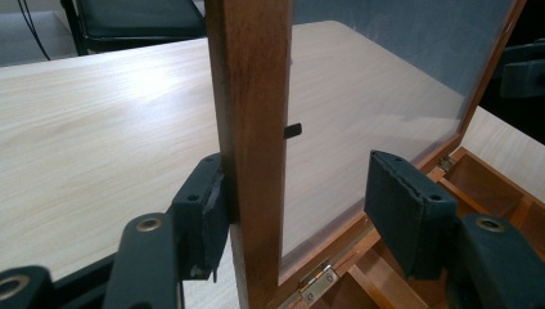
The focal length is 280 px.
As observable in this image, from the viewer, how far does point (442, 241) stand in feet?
0.221

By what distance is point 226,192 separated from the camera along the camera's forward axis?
8.3cm

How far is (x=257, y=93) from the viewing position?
65mm

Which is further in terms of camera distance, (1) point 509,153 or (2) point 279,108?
(1) point 509,153

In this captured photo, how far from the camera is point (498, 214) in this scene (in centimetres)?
25.9

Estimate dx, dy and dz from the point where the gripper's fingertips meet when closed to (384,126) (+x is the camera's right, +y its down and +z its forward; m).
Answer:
(0.049, -0.022, 0.032)

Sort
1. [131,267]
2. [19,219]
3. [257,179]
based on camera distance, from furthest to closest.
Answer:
1. [19,219]
2. [257,179]
3. [131,267]

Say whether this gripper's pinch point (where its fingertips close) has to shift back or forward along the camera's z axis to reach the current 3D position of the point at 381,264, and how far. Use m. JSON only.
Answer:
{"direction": "forward", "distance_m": 0.111}

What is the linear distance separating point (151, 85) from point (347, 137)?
0.271 m

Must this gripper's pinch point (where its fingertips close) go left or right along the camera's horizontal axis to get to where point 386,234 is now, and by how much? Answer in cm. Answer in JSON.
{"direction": "right", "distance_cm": 2.6}

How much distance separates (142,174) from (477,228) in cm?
23.3

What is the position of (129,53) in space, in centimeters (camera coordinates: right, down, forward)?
(-18.0, -12.7, 34.9)

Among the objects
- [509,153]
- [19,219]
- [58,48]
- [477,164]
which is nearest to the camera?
[19,219]

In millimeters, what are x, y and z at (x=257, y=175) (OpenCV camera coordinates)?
(-4, 6, 77)

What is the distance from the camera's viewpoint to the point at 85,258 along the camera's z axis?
0.182 metres

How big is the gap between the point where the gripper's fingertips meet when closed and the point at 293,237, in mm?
27

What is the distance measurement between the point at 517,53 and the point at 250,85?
0.280 m

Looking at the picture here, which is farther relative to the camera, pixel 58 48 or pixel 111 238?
pixel 58 48

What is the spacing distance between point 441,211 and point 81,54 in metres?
1.034

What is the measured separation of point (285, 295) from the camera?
0.133 m

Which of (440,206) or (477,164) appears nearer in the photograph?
(440,206)

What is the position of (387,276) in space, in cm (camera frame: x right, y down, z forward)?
(9.1, 9.6, 21.9)

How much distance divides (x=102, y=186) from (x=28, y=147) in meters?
0.074

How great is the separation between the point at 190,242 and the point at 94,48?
980 mm

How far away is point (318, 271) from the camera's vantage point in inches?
5.95

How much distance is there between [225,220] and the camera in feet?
0.273

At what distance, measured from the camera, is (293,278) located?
0.423 ft
